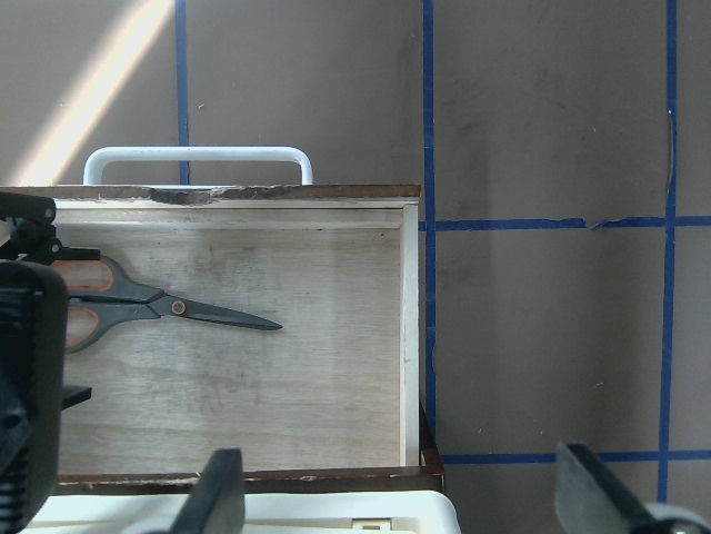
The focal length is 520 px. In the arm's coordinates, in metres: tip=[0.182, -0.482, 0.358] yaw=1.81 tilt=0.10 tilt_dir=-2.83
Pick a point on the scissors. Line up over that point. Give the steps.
Scissors: at (107, 299)
Spot straight below the gripper: (379, 342)
Offset right in the image ≈ -0.207 m
Offset up in the image ≈ 0.037 m
Image right, in the arm's axes = (cos(yaw), sin(yaw)) = (cos(1.81), sin(1.81)) = (-0.237, 0.972)
Image up, in the arm's axes = (-sin(yaw), cos(yaw)) = (-0.972, -0.237)
Move = offset right × image right + offset up × image up = -0.207 × (-0.237, 0.972) + 0.037 × (-0.972, -0.237) = (0.013, -0.210) m
Target = tip + move = (0.182, -0.482) + (0.013, -0.210) = (0.195, -0.692) m
Distance to move = √(0.013² + (-0.210)²) = 0.210 m
Already lined up (within 0.02 m)? 0.210 ≥ 0.02, so no
